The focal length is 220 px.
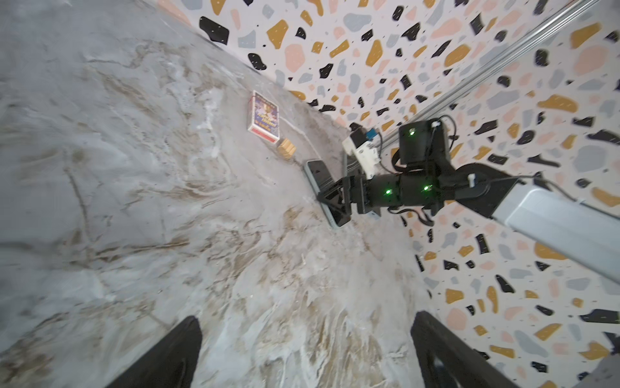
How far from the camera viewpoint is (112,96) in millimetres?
260

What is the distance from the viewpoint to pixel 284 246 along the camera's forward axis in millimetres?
348

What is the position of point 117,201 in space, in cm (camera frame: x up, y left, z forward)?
(0.3, 19.4, 22.4)

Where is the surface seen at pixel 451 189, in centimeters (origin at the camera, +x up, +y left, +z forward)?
(2.0, -20.3, 30.3)

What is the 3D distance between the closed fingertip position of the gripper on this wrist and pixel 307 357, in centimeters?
25.2

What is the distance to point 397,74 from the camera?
0.626 meters

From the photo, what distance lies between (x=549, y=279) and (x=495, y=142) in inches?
14.37

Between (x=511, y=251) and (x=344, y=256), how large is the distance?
51.1 centimetres

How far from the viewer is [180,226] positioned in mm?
255

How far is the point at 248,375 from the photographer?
0.242m

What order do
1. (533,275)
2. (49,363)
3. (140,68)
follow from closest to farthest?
(49,363), (140,68), (533,275)

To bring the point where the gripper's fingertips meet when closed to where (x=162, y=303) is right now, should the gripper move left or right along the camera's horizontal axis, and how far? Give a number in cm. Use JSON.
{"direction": "left", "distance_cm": 14.2}

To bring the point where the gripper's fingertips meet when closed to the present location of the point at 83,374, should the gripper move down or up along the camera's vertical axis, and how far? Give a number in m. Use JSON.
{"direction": "down", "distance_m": 0.071}

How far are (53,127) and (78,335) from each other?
0.603 feet

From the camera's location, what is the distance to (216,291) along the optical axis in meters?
0.254

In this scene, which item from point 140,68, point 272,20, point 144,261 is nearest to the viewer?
point 144,261

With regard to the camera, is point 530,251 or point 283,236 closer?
point 283,236

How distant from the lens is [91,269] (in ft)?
0.628

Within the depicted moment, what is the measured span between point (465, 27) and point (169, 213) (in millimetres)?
759

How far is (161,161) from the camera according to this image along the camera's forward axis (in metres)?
0.269

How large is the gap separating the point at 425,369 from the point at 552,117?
0.825 m

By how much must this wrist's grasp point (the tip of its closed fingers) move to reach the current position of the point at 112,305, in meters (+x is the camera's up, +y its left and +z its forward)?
(-0.032, 0.171, 0.098)

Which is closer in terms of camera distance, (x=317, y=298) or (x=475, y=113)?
(x=317, y=298)

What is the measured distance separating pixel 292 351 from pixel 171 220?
218mm

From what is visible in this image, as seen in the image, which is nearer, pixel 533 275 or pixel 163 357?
pixel 163 357

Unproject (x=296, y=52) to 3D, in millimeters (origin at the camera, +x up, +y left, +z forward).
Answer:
(334, 21, 512)

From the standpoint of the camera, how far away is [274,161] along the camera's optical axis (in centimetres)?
41.0
